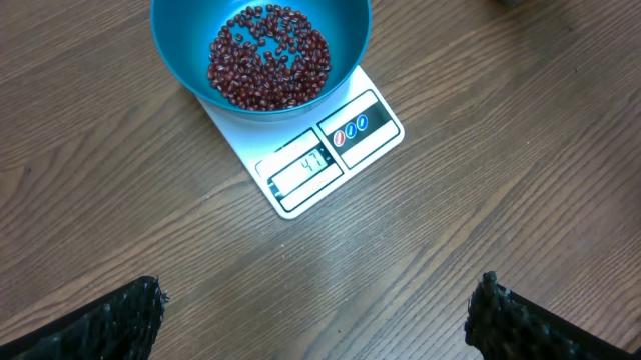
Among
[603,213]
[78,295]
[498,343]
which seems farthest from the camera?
[603,213]

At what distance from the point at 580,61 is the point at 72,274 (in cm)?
58.6

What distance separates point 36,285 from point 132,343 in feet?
1.000

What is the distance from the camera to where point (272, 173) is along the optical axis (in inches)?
12.14

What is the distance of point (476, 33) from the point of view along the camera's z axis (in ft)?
1.225

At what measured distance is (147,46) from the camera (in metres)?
0.342

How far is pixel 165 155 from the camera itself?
1.062ft

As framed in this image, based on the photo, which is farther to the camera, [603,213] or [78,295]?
[603,213]

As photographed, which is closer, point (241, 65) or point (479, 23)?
point (241, 65)

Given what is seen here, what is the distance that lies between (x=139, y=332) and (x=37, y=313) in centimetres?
30.4

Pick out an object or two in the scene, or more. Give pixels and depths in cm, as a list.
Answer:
- blue bowl [178,33]: 26.6 cm
- white scale [242,137]: 30.9 cm

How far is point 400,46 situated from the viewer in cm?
36.3

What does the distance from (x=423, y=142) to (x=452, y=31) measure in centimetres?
14.0

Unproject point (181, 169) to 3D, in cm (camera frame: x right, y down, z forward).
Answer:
(-13.9, -1.1, 32.2)

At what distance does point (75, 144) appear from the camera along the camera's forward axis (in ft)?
1.047

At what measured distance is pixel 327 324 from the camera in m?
0.308

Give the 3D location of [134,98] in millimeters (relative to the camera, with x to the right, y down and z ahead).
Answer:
(-192, -85, 331)

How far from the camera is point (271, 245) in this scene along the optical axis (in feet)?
1.038
